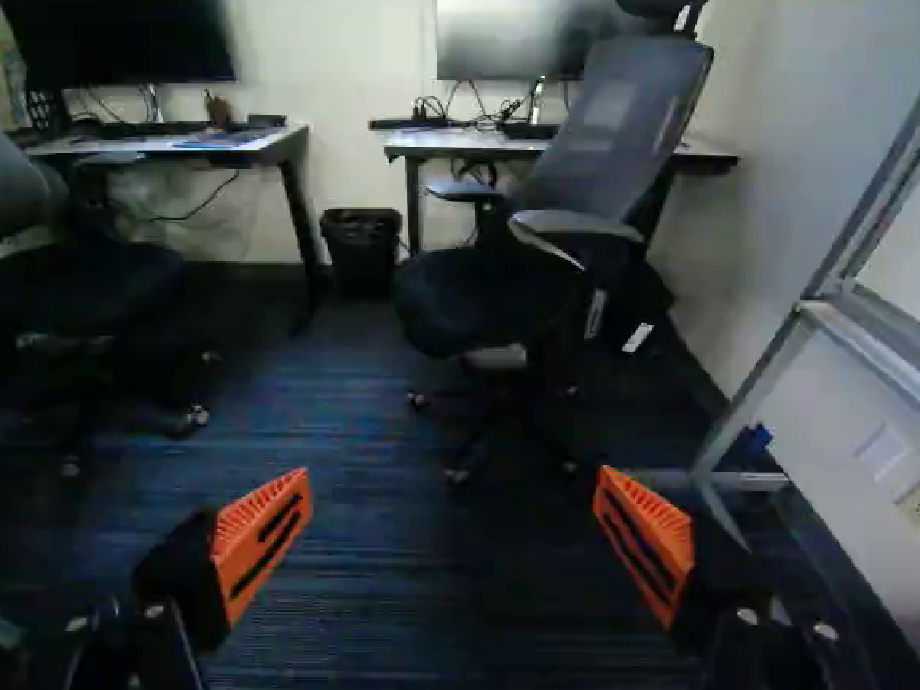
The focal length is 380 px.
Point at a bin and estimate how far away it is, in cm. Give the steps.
Position in the image: (361, 236)
Opposite edges: (361, 209), (361, 297)
Apparent size = 297 - 209 = 88 px
Real size ≈ 43.3 cm
Distance from the camera = focal length × real size / apparent size = 380 × 43.3 / 88 = 187.0 cm
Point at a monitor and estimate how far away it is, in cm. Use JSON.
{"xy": [77, 40], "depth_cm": 137.1}
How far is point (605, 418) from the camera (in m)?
1.38
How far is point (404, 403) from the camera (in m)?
1.44
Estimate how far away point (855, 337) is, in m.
0.59
